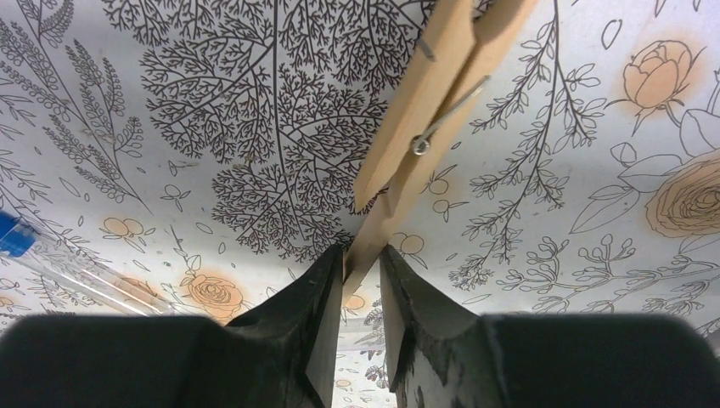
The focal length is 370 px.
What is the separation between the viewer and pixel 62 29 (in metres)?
0.099

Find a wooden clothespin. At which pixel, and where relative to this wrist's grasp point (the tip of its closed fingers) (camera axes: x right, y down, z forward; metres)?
[429,102], offset (0.018, -0.046, -0.054)

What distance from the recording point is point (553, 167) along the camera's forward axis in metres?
0.120

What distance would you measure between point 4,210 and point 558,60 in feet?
0.677

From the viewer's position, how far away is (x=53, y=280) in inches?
6.87

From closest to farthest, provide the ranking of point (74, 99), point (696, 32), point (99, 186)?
point (696, 32) < point (74, 99) < point (99, 186)

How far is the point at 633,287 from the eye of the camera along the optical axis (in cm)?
15.7

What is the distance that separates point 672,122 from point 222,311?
0.647ft

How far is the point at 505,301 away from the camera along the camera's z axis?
0.168 meters

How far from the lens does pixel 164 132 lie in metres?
0.119

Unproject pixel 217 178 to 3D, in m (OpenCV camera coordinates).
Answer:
(-0.052, -0.010, 0.130)

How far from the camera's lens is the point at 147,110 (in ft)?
0.374

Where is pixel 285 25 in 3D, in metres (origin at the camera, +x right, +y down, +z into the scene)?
(-0.020, -0.048, 0.096)

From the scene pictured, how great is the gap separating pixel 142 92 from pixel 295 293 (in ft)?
0.253

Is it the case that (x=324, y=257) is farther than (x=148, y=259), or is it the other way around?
(x=148, y=259)

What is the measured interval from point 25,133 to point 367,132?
11.4 centimetres

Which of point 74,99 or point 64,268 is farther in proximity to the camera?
point 64,268

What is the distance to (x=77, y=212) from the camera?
0.475 ft
